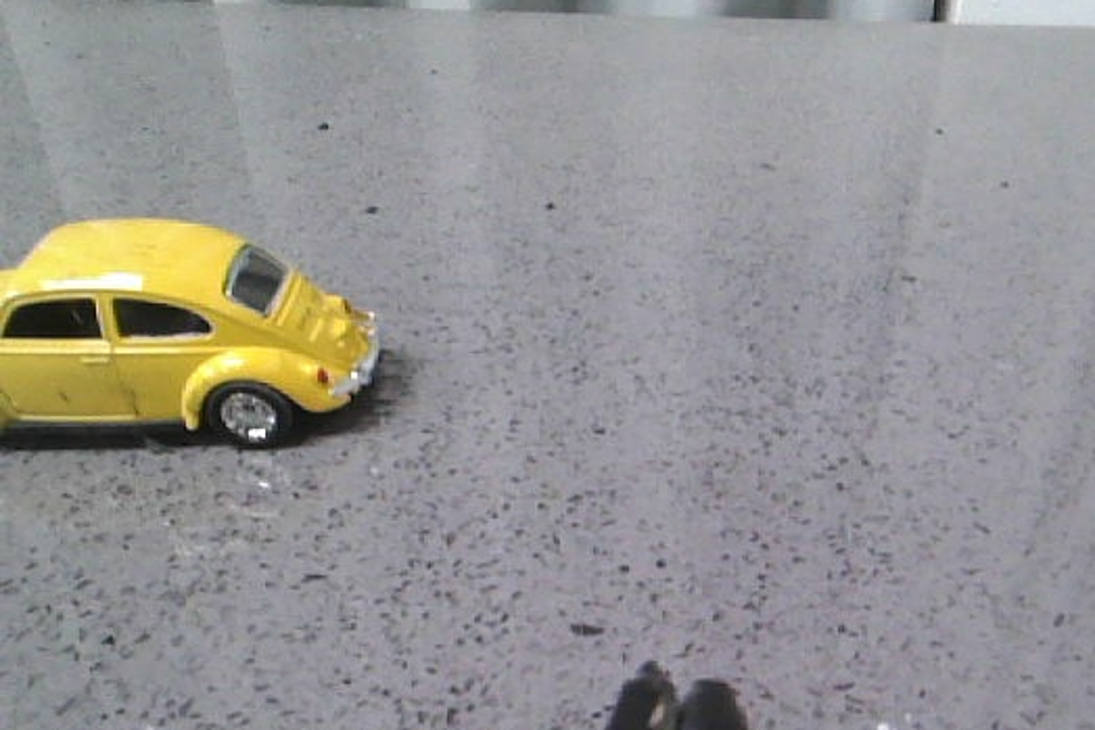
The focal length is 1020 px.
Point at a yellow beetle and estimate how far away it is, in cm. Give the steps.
Position in the image: (141, 321)
Opposite edges: (180, 420), (197, 224)
Span in the image = √((197 - 180)² + (420 - 224)²) = 197 px
True span ≈ 4.7 cm
Distance = focal length · true span / span in the image = 1020 · 4.7 / 197 = 24.3 cm
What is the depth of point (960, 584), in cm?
20.7
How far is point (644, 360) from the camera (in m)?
0.28
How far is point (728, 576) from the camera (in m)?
0.21
